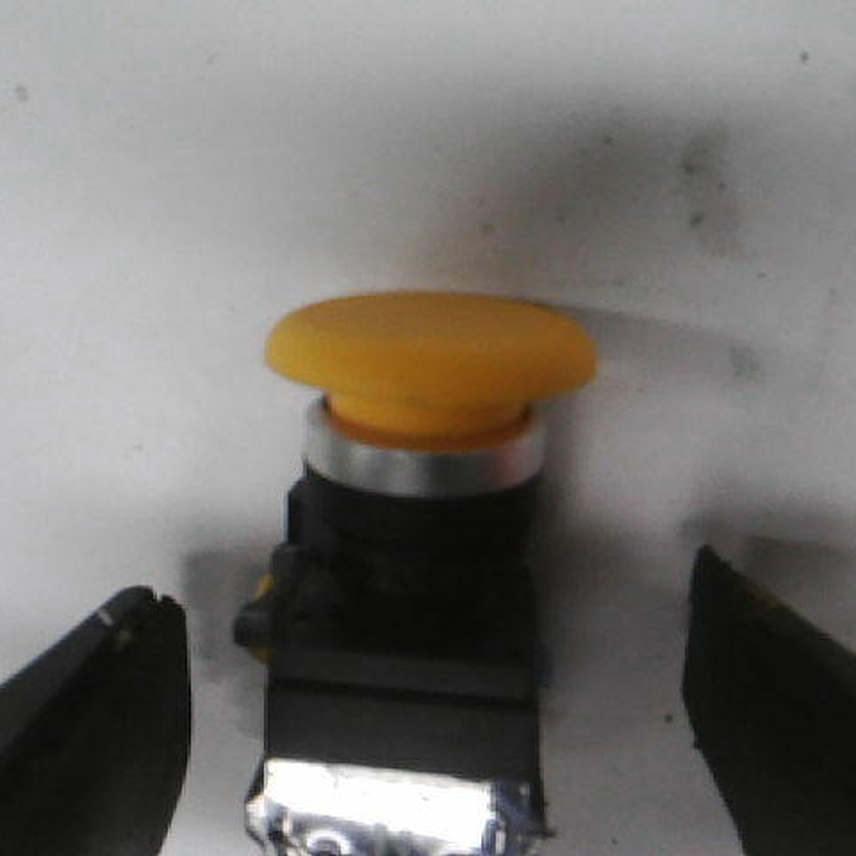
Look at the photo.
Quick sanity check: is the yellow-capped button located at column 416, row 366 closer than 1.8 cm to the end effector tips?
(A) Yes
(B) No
B
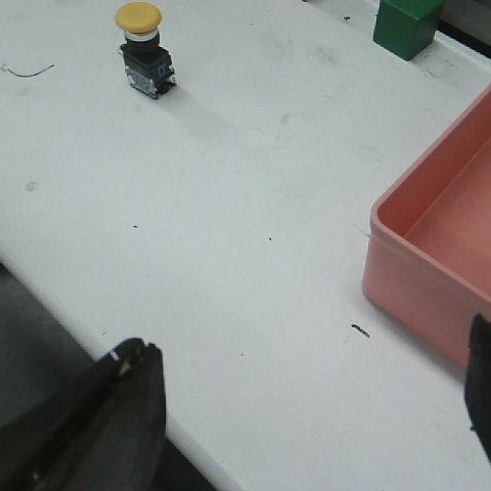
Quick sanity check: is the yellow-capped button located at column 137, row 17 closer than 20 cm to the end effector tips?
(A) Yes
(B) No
B
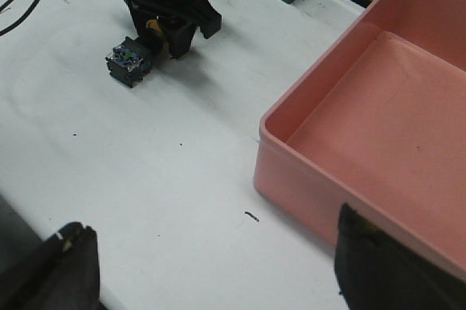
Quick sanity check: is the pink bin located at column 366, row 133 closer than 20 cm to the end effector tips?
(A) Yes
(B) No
B
